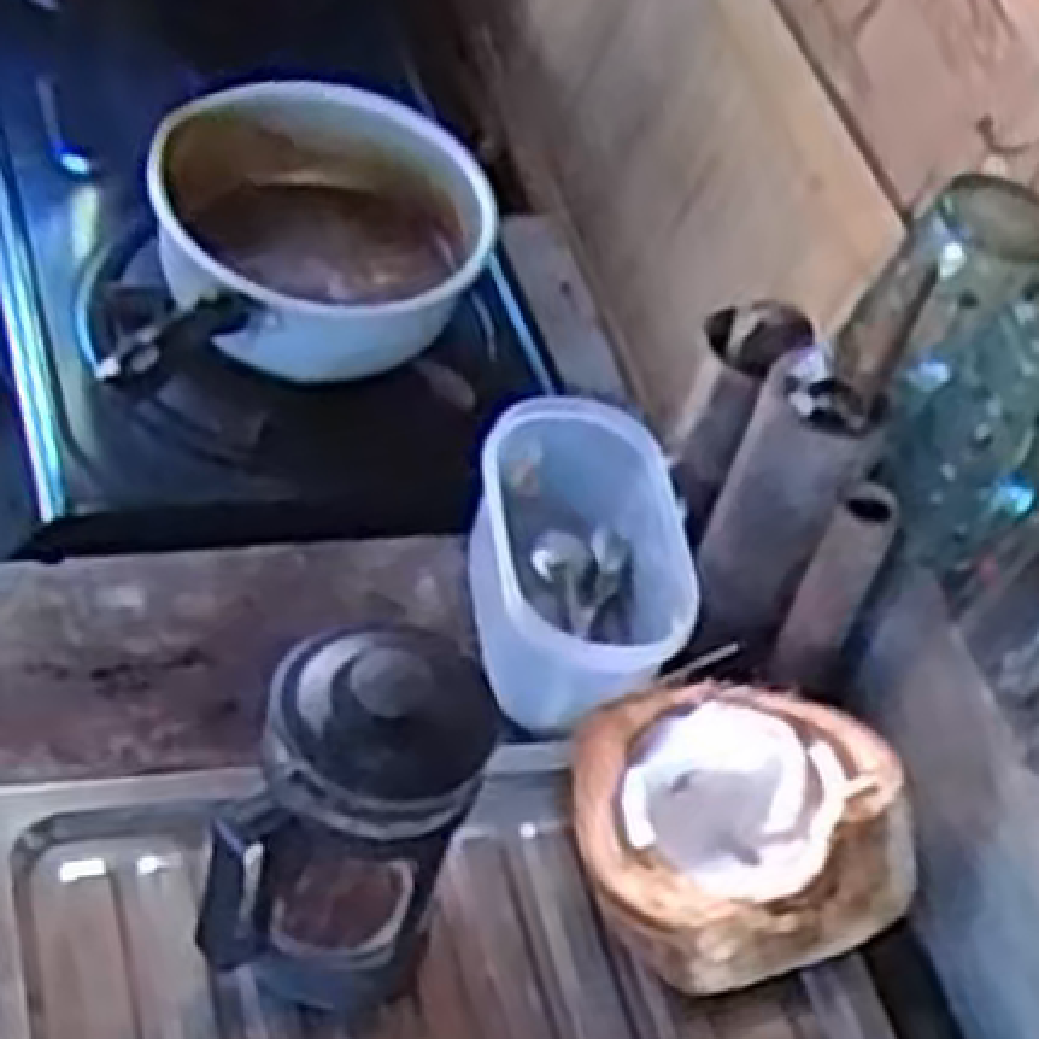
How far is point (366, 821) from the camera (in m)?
0.756
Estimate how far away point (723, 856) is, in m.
0.810
